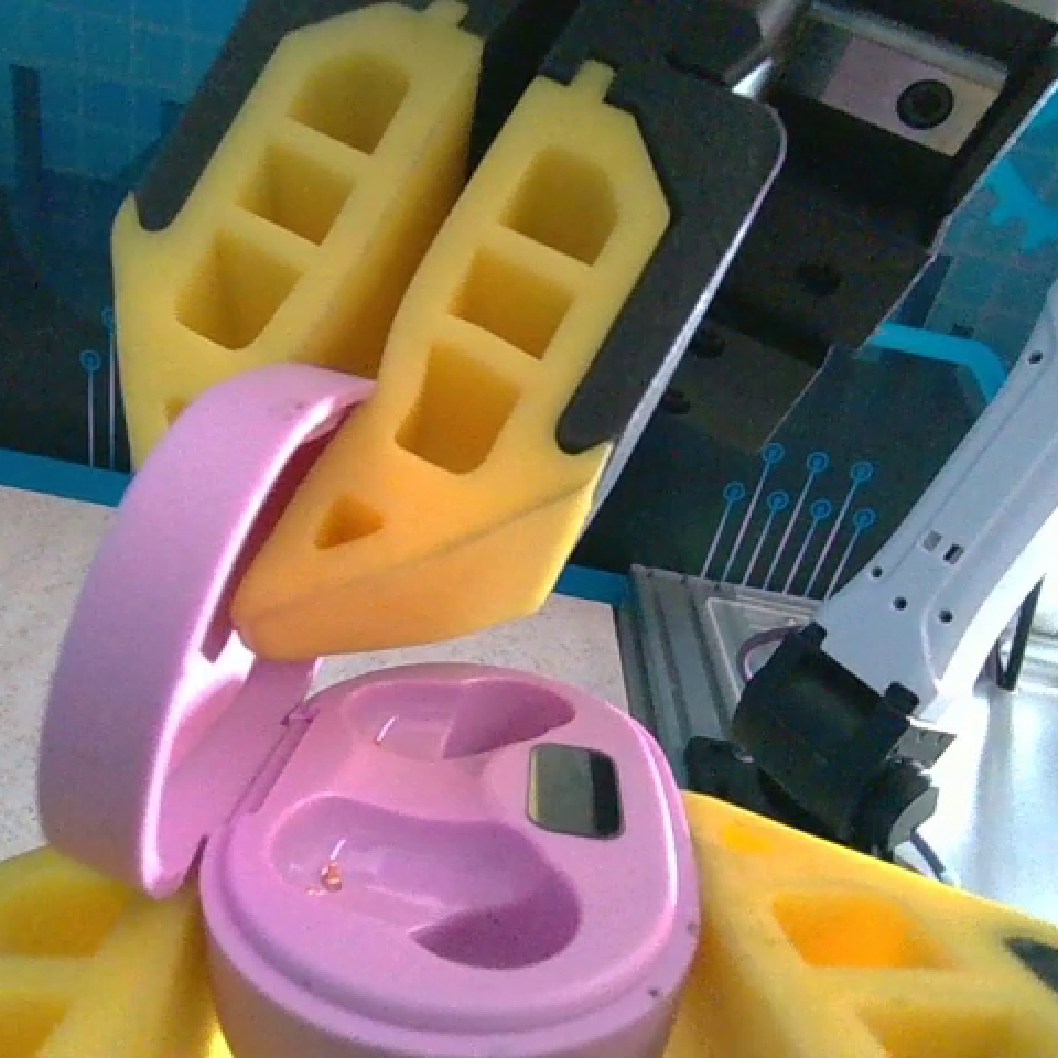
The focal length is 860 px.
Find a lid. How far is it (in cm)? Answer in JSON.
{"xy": [166, 715], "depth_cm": 5.6}
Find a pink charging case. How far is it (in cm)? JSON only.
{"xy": [439, 854], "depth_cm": 6.5}
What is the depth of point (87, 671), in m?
0.056
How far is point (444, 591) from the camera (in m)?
0.082
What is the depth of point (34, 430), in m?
0.730
